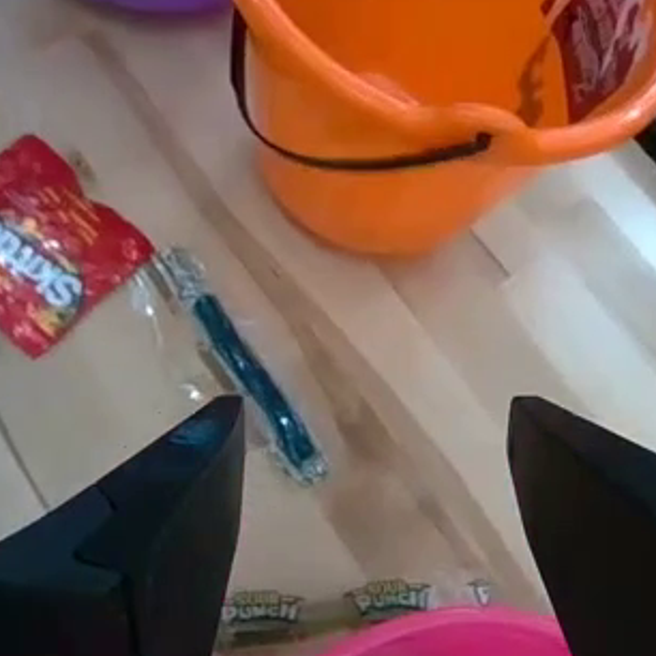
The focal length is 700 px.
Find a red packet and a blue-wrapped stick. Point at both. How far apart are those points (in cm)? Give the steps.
Red packet: pixel (35, 251), depth: about 29.7 cm
Blue-wrapped stick: pixel (301, 457), depth: about 28.9 cm
Difference across the image: about 14.3 cm
Depth difference = 29.7 - 28.9 = 0.8 cm
Total distance = sqrt(difference across the image^2 + depth difference^2) = sqrt(14.3^2 + 0.8^2) = 14.3 cm
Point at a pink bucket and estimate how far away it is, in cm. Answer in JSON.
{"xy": [476, 637], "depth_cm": 17.7}
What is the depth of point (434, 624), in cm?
16.4
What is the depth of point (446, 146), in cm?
20.1
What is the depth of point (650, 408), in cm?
33.4
